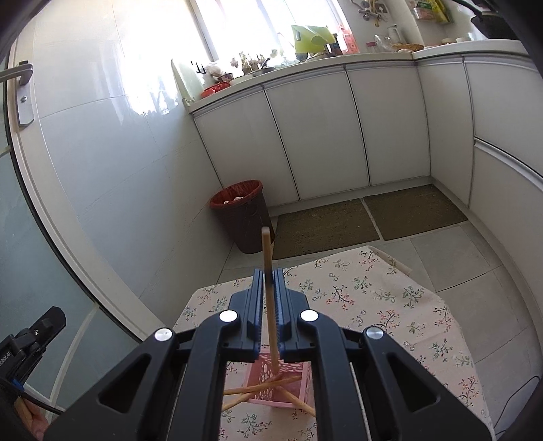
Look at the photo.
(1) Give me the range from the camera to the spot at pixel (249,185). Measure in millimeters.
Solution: 1052
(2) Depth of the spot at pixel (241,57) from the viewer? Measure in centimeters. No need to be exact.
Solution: 118
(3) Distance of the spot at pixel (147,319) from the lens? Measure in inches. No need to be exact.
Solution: 16
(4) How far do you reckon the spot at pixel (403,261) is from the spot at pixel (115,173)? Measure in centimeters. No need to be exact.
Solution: 103
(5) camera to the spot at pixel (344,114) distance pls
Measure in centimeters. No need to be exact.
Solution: 84
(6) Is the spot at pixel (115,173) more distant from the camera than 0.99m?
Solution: No.
